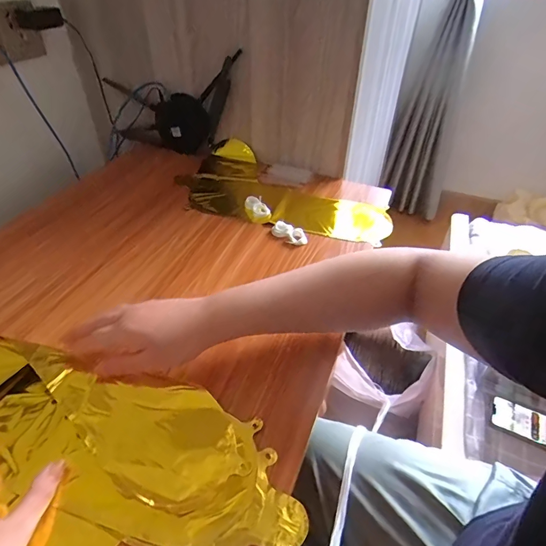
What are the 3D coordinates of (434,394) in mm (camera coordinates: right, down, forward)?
(415, 314, 995)

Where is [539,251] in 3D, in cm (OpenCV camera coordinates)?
(83.0, -6.6, 120.2)

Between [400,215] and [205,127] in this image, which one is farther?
[400,215]

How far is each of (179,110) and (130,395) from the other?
603 millimetres

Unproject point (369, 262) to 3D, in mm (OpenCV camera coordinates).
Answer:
(97, -11, 390)

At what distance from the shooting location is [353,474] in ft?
1.838

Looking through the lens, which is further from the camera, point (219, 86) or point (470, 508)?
point (219, 86)

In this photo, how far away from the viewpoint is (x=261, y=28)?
64.8 cm

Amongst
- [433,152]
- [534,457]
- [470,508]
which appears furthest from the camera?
[433,152]

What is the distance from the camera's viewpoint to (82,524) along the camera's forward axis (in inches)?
12.29

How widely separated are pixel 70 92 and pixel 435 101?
1.293 m

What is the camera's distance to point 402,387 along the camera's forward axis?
1014 mm

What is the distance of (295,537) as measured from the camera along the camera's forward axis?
12.11 inches

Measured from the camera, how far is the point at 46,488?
315 mm

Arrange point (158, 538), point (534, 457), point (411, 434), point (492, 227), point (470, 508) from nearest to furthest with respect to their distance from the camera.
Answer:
point (158, 538)
point (470, 508)
point (534, 457)
point (411, 434)
point (492, 227)

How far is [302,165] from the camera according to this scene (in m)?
0.830

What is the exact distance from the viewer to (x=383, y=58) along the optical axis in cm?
105.5

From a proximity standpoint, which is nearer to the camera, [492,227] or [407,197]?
[492,227]

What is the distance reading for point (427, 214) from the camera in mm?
2458

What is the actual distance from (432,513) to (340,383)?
24.23 inches

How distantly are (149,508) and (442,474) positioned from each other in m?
0.409

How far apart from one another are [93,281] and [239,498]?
0.364 meters

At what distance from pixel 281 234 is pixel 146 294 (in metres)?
0.221
